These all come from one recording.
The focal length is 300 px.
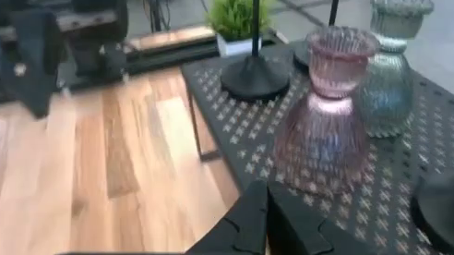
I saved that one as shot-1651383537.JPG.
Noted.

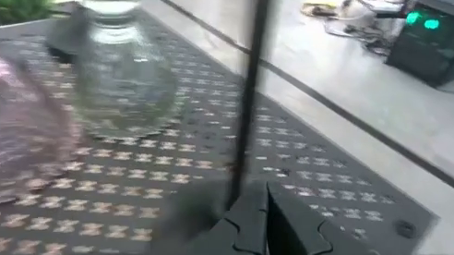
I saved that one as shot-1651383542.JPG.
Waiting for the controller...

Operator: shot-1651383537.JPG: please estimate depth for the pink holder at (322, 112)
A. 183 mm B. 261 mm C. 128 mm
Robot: A
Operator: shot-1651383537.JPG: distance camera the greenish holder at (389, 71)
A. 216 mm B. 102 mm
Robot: A
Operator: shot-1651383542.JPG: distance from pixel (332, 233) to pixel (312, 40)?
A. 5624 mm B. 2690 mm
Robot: B
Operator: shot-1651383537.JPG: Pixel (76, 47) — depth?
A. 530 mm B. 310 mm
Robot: A
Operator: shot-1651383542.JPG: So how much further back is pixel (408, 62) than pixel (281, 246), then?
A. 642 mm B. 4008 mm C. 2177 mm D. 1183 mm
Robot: C
